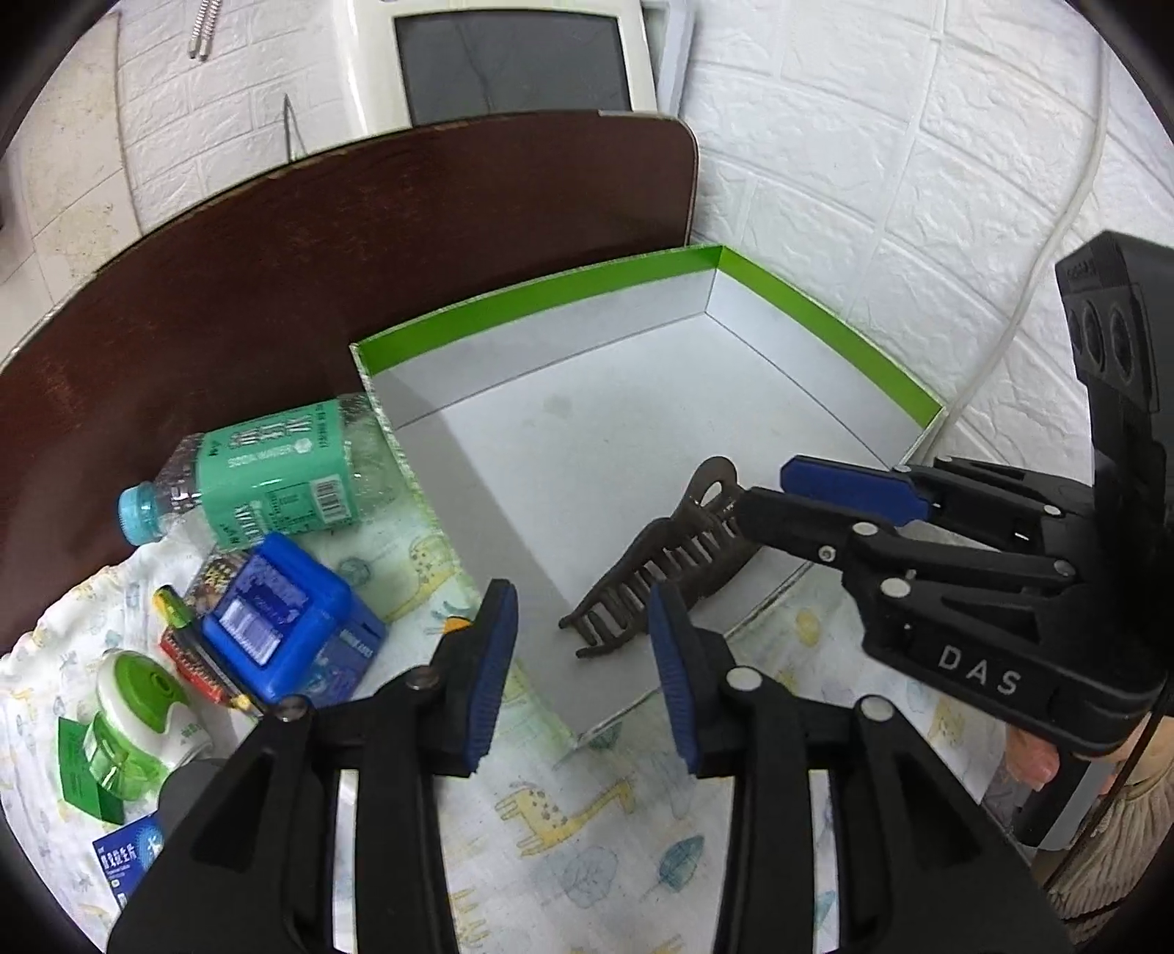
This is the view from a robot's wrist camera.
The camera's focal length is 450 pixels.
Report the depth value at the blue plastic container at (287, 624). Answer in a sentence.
Looking through the camera, the blue plastic container at (287, 624) is about 12.6 cm away.
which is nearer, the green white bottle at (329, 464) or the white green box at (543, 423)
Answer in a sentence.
Comparing the green white bottle at (329, 464) with the white green box at (543, 423), the nearer to the camera is the green white bottle.
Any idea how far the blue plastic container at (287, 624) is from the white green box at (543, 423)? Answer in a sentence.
From the blue plastic container at (287, 624) to the white green box at (543, 423) it is 17.5 cm.
